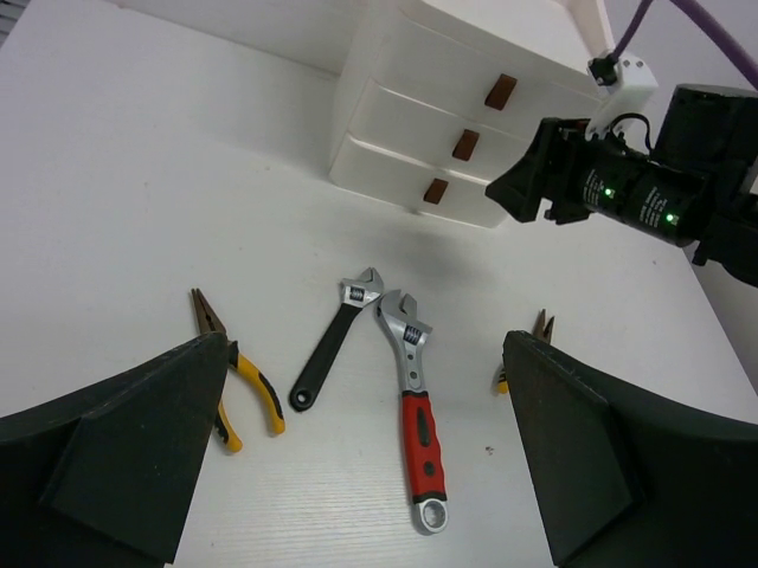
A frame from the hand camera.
[request] If you're looking at the black-handled wrench @ x=361, y=290 in the image and want to look at the brown handle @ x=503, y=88 next, which way do you shift your gaze, left or right?
A) left B) right
[reply] B) right
[request] Sweeping upward from the bottom border of the picture, would the red-handled wrench @ x=396, y=310 be reached before the brown handle?
A) yes B) no
[reply] A) yes
[request] In standard image coordinates, is the x value of the brown handle less than half the image width?
A) no B) yes
[reply] A) no
[request] If the screen darkens row by row starting at the top, which of the black-handled wrench @ x=361, y=290 or the brown handle goes dark first?
A) the black-handled wrench B) the brown handle
[reply] B) the brown handle
